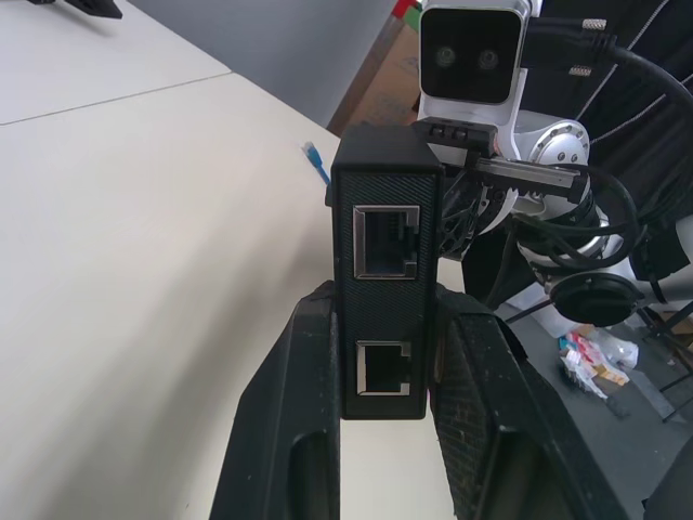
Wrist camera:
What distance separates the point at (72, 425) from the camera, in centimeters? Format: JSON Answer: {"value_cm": 17.9}
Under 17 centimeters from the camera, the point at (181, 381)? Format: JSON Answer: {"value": false}
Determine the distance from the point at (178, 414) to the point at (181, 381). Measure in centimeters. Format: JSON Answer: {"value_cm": 1.9}
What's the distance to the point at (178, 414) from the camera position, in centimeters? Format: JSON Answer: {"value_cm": 20.7}
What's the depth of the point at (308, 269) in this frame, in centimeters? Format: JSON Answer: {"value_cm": 35.4}
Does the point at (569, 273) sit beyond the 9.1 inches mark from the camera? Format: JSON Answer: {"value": true}
